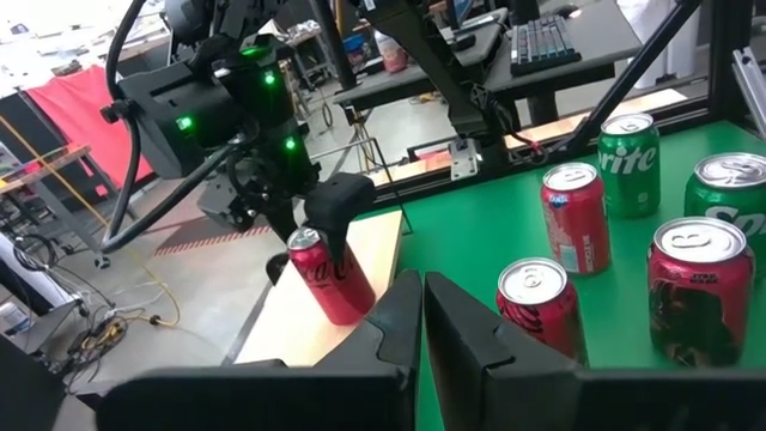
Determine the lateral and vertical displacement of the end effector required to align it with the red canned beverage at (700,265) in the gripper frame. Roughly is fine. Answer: 0.21 m to the right; 0.07 m down
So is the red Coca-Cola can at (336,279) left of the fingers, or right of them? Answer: Left
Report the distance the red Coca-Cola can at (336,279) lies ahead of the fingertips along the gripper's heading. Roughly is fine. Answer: 0.29 m
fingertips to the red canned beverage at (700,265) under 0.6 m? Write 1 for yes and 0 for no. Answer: 1
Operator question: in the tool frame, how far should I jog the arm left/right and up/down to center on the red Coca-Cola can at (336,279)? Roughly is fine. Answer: 0.07 m to the left; 0.15 m down
